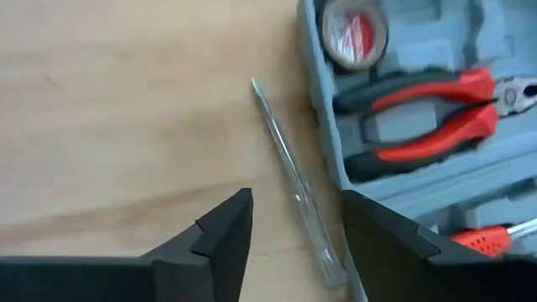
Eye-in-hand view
Q1. Would a coin placed midway between the tape roll and the red handle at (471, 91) be on the right of the red handle in the photo?
A1. No.

Q2. In a swap of the red handle and the tape roll, is the tape roll's trip across the image toward the right or left?
A2. Right.

